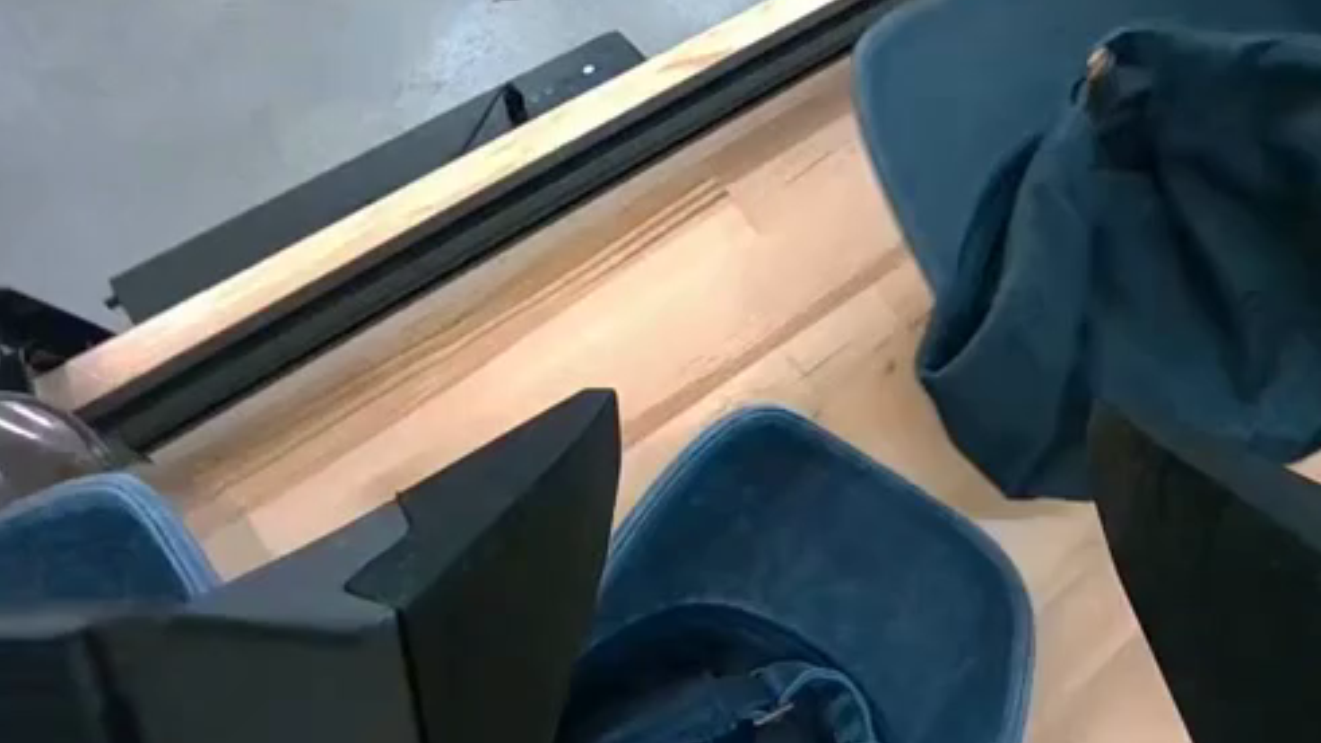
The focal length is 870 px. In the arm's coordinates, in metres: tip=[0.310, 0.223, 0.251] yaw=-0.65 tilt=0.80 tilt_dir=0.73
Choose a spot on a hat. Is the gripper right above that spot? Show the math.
Hat: at (813, 625)
Going straight down, the gripper lands at: (704, 598)
Gap right in the picture ≈ 0.042 m
Gap up in the picture ≈ -0.007 m
Picture right, in the arm's axes = (cos(yaw), sin(yaw)) = (cos(-0.65), sin(-0.65)) = (0.796, -0.605)
Picture up, in the arm's axes = (-sin(yaw), cos(yaw)) = (0.605, 0.796)
Move = gap right * picture right + gap up * picture up = 0.042 * (0.796, -0.605) + (-0.007) * (0.605, 0.796) = (0.029, -0.031) m
New position = tip + move = (0.310, 0.223) + (0.029, -0.031) = (0.339, 0.192) m
Length of the move = sqrt(0.029^2 + (-0.031)^2) = 0.042 m
Lined up (within 0.02 m)? 0.042 >= 0.02, so no
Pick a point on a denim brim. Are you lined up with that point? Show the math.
Denim brim: at (776, 531)
Going straight down, the gripper lands at: (704, 598)
Gap right in the picture ≈ 0.026 m
Gap up in the picture ≈ 0.025 m
Picture right, in the arm's axes = (cos(yaw), sin(yaw)) = (cos(-0.65), sin(-0.65)) = (0.796, -0.605)
Picture up, in the arm's axes = (-sin(yaw), cos(yaw)) = (0.605, 0.796)
Move = gap right * picture right + gap up * picture up = 0.026 * (0.796, -0.605) + 0.025 * (0.605, 0.796) = (0.036, 0.004) m
New position = tip + move = (0.310, 0.223) + (0.036, 0.004) = (0.346, 0.227) m
Length of the move = sqrt(0.036^2 + 0.004^2) = 0.036 m
Lined up (within 0.02 m)? 0.036 >= 0.02, so no
